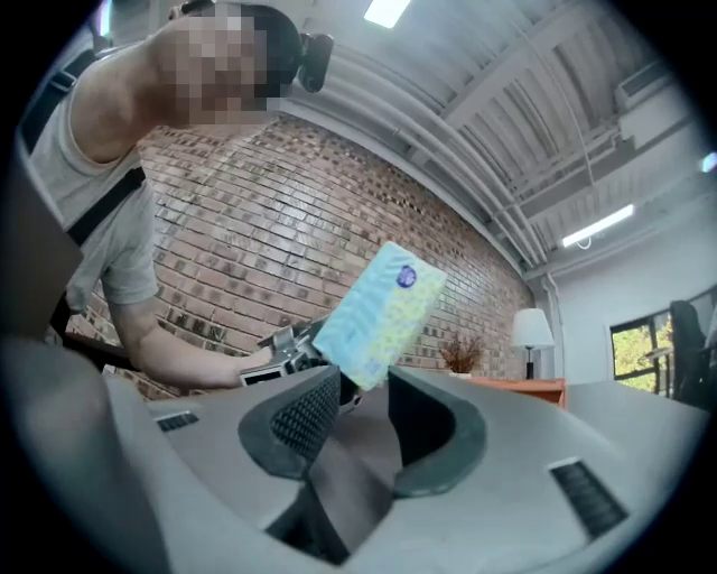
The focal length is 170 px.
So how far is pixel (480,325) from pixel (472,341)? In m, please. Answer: The distance is about 0.196 meters.
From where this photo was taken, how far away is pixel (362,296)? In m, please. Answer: Looks like 0.147 meters.
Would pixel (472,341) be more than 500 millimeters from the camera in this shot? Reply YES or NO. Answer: YES.
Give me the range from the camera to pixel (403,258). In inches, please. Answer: Approximately 5.7 inches.
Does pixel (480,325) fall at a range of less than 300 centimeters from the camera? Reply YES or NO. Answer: YES.
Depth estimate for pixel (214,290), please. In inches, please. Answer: The camera is 19.9 inches from pixel (214,290).
